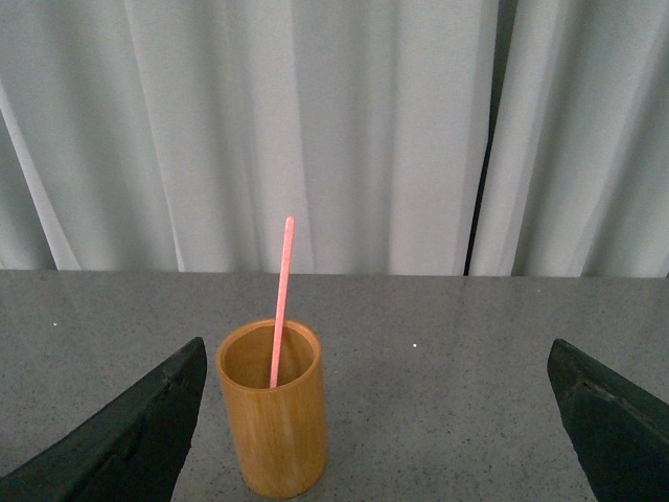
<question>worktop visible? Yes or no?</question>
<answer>Yes.</answer>
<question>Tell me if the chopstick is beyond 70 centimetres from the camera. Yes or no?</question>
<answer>No.</answer>
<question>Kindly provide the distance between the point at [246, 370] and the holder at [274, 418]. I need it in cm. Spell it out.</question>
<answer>Seven centimetres.</answer>
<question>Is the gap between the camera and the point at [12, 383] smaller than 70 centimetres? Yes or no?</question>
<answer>Yes.</answer>
